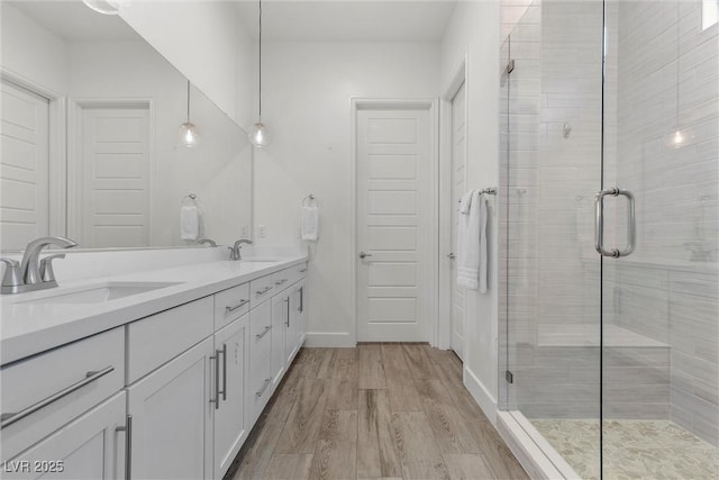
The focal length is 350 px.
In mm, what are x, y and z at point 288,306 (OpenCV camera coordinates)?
(-509, 473, 2467)

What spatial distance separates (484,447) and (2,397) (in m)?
1.77

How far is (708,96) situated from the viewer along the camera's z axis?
1.51 m

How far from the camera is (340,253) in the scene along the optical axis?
3271mm

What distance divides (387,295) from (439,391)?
1.21 metres

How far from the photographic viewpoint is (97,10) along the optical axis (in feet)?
4.71

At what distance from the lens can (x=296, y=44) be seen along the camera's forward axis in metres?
3.27

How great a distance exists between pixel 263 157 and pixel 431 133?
1618 mm

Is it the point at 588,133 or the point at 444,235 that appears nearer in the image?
the point at 588,133

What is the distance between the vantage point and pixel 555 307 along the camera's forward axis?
176cm

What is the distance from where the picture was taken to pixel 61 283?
4.10 ft

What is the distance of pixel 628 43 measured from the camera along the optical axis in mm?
1666

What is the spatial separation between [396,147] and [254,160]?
1365 millimetres

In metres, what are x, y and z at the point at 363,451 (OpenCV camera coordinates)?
(0.02, 0.98, 1.60)

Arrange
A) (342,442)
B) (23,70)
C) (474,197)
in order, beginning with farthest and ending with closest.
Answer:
(474,197) > (342,442) > (23,70)

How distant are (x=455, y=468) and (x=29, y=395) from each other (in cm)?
152

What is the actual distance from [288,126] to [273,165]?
40 centimetres

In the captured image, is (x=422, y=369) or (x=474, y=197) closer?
(x=474, y=197)

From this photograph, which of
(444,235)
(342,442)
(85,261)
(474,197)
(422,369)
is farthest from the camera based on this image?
(444,235)

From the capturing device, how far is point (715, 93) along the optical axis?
1485 millimetres

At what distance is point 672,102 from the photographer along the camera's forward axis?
163cm

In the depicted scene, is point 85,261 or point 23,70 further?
point 85,261

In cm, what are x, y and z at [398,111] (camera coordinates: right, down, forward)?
(38, -124, 335)
